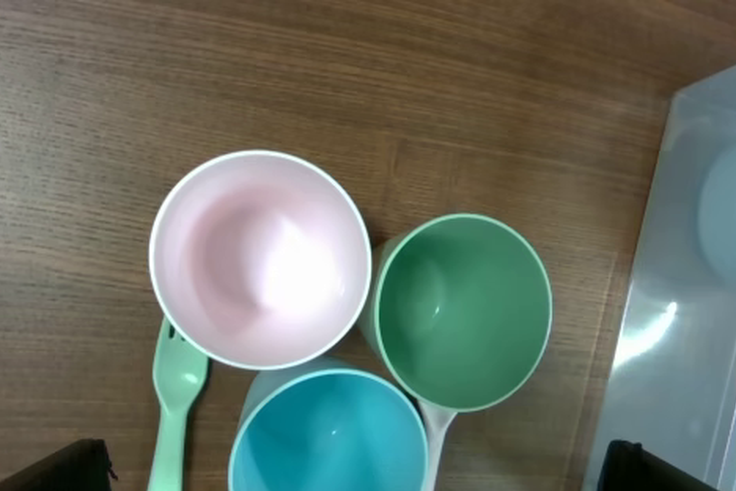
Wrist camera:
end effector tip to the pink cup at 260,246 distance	17 cm.
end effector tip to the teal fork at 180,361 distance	17 cm.
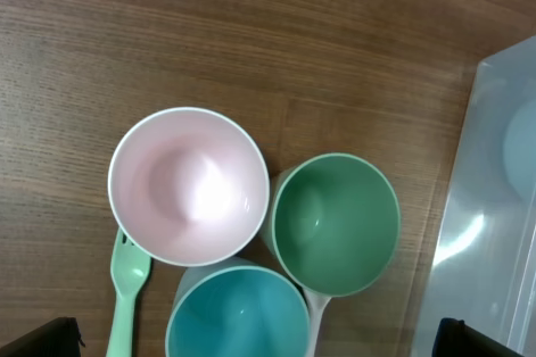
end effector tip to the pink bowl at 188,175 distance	17 cm.
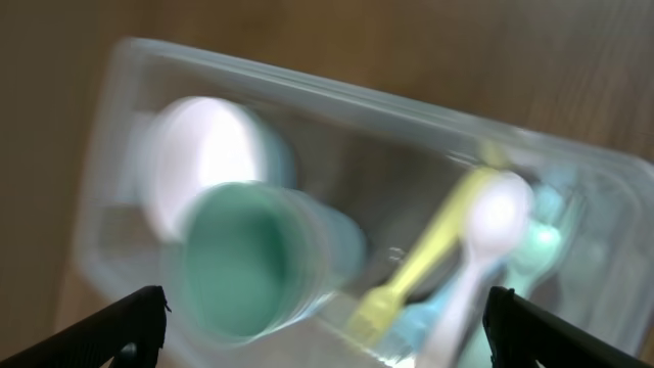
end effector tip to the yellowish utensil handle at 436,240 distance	15 cm.
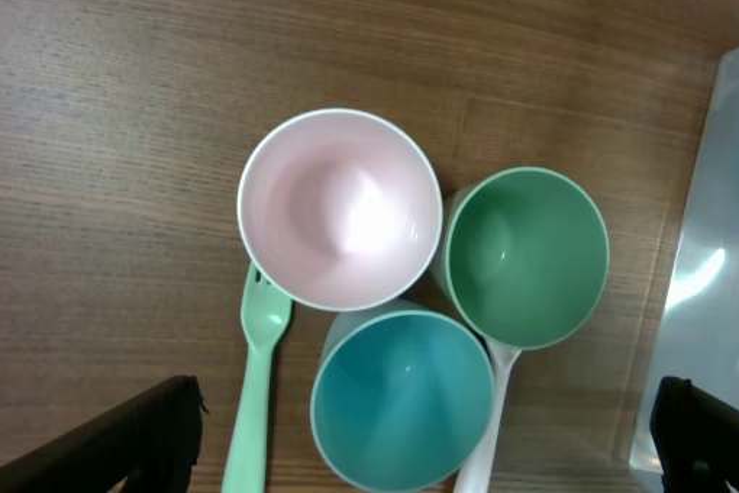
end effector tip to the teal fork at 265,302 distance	17 cm.
